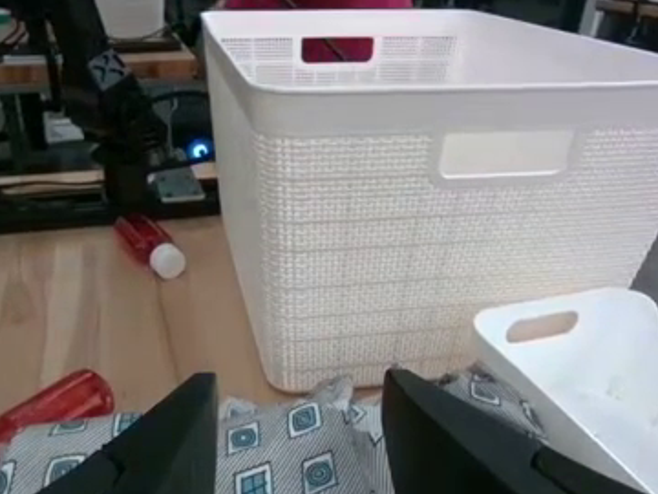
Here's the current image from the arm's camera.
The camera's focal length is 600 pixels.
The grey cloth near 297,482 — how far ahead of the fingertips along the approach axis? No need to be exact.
Roughly 13 centimetres.
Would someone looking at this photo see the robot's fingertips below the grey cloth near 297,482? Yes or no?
No.
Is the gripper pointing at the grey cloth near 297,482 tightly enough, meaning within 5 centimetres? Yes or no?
no
